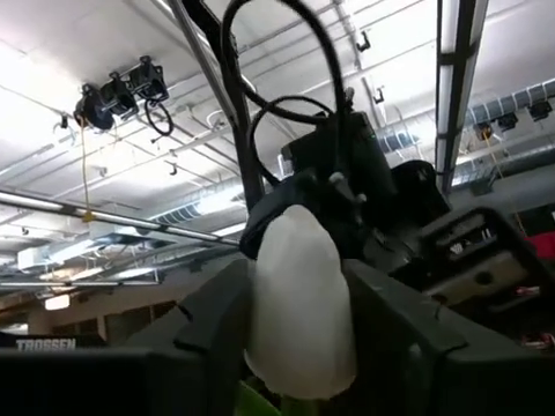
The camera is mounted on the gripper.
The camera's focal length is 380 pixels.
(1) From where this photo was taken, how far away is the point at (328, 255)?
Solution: Its depth is about 103 mm.
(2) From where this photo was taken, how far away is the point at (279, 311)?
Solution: Its depth is about 97 mm.
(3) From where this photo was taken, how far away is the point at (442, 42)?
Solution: Its depth is about 1971 mm.
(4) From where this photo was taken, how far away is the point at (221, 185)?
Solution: Its depth is about 4457 mm.
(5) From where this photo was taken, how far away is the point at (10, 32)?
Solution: Its depth is about 2161 mm.
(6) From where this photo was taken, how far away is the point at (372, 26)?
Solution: Its depth is about 2864 mm.
